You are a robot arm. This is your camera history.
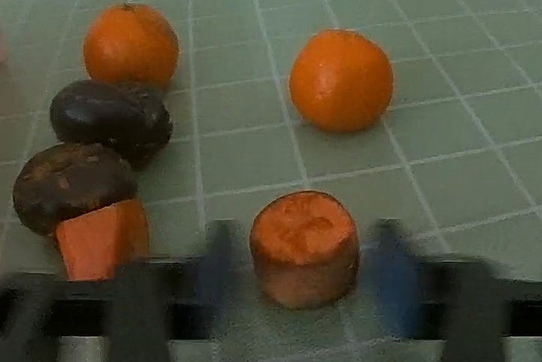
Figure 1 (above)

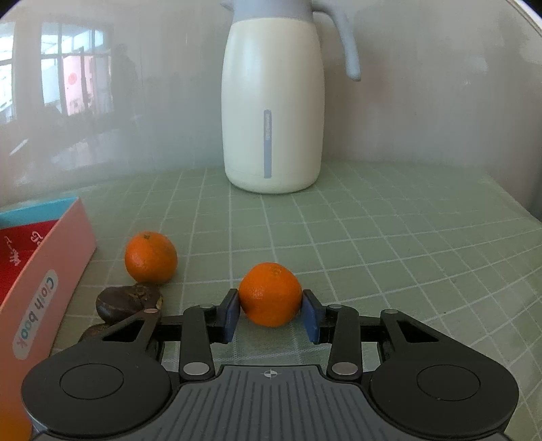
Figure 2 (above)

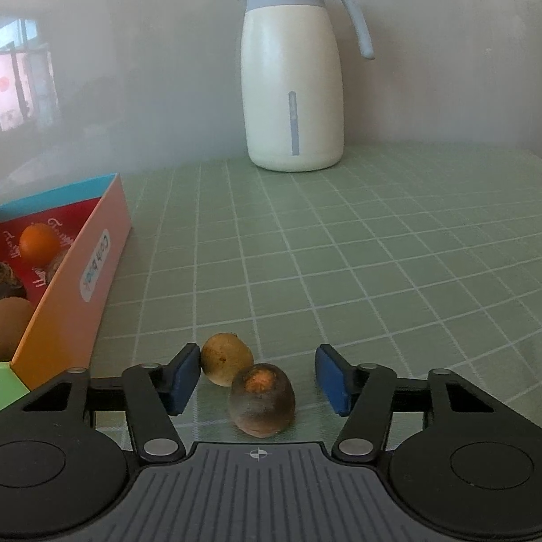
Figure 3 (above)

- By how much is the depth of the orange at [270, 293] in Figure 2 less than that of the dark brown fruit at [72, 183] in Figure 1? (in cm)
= 3.0
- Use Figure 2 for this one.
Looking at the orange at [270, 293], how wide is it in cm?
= 3.6
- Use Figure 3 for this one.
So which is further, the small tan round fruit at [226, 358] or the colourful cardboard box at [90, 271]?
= colourful cardboard box
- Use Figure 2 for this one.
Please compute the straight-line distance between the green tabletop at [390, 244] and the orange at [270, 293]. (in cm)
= 15.0
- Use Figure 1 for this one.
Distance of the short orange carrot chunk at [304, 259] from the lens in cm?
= 14.1
